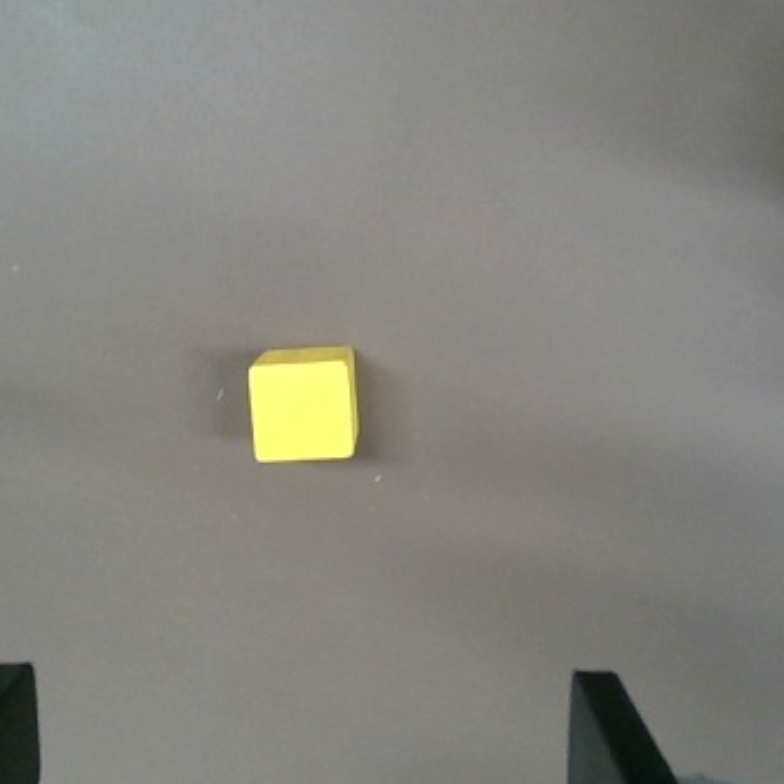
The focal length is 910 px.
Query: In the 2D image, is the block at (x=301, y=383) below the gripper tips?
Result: no
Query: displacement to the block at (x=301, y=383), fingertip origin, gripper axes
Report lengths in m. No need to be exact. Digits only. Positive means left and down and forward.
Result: (+0.02, -0.02, +0.29)
